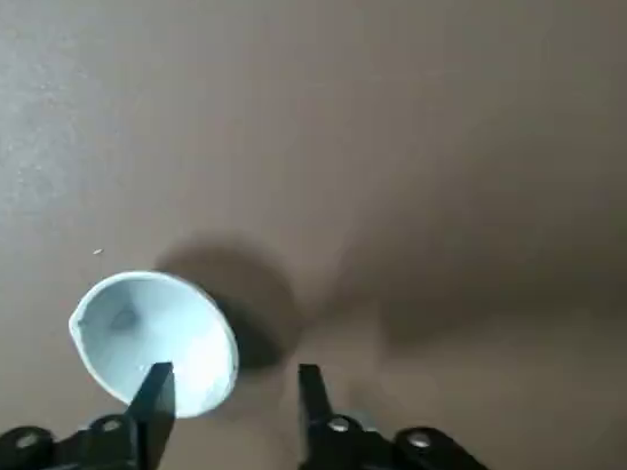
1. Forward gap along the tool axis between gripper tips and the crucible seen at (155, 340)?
3.0 cm
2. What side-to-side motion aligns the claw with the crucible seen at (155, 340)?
left 3.6 cm
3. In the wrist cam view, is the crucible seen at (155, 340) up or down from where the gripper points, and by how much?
up 0.4 cm
